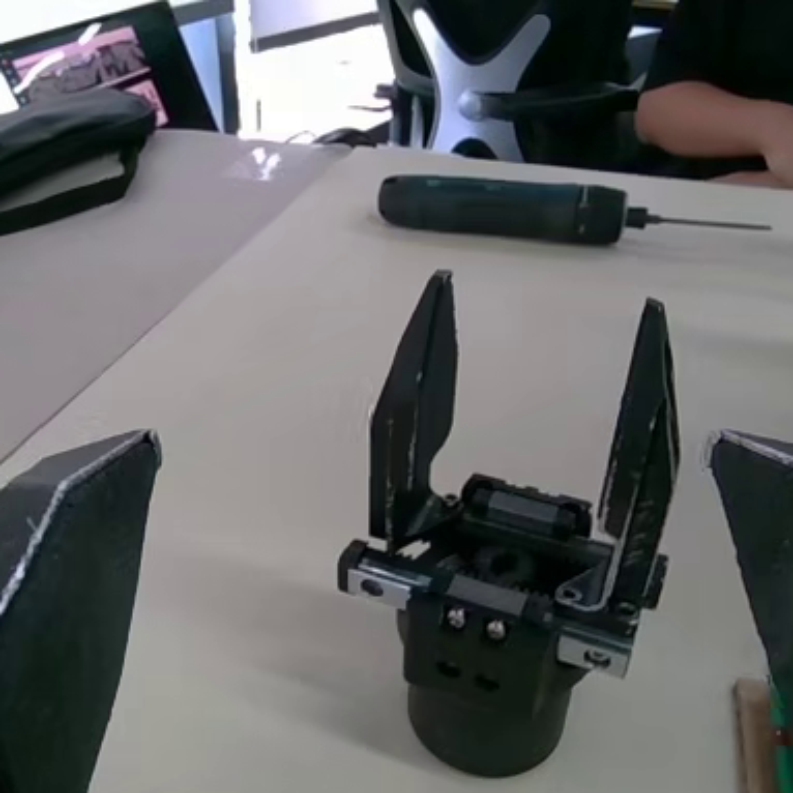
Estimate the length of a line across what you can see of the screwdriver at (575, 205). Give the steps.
Actual size ≈ 3.8 cm
Edges: (573, 242), (577, 184)
Apparent size = √((577 − 573)² + (242 − 184)²) = 58 px
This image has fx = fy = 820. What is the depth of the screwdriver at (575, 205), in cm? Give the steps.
Distance = focal length × actual size ÷ apparent size = 820 × 3.8 ÷ 58 = 53.7 cm
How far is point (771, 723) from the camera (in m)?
0.239
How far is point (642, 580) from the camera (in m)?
0.194
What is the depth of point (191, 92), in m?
1.103
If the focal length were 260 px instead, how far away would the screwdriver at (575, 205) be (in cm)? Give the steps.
Distance = focal length × actual size ÷ apparent size = 260 × 3.8 ÷ 58 = 17.0 cm
